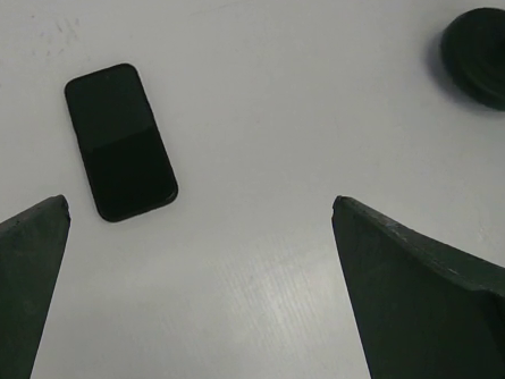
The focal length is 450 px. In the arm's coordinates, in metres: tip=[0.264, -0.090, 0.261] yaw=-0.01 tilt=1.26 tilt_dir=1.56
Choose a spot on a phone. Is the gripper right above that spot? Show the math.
Phone: pixel (127, 165)
Where the gripper would land: (200, 283)
Offset right in the picture ≈ -0.068 m
Offset up in the picture ≈ 0.103 m
Picture right, in the arm's axes = (cos(yaw), sin(yaw)) = (cos(-0.01), sin(-0.01)) = (1.000, -0.010)
Picture up, in the arm's axes = (-sin(yaw), cos(yaw)) = (0.010, 1.000)
Move = offset right × picture right + offset up × picture up = -0.068 × (1.000, -0.010) + 0.103 × (0.010, 1.000) = (-0.067, 0.104) m
New position = tip + move = (0.264, -0.090) + (-0.067, 0.104) = (0.197, 0.014) m
Length of the move = √((-0.067)² + 0.104²) = 0.124 m
Lined up (within 0.02 m)? 0.124 ≥ 0.02, so no
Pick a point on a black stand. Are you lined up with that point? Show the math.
Black stand: pixel (498, 58)
Where the gripper would land: (200, 283)
Offset right in the picture ≈ 0.287 m
Offset up in the picture ≈ 0.206 m
Picture right, in the arm's axes = (cos(yaw), sin(yaw)) = (cos(-0.01), sin(-0.01)) = (1.000, -0.010)
Picture up, in the arm's axes = (-sin(yaw), cos(yaw)) = (0.010, 1.000)
Move = offset right × picture right + offset up × picture up = 0.287 × (1.000, -0.010) + 0.206 × (0.010, 1.000) = (0.289, 0.203) m
New position = tip + move = (0.264, -0.090) + (0.289, 0.203) = (0.553, 0.113) m
Length of the move = √(0.289² + 0.203²) = 0.353 m
Lined up (within 0.02 m)? 0.353 ≥ 0.02, so no
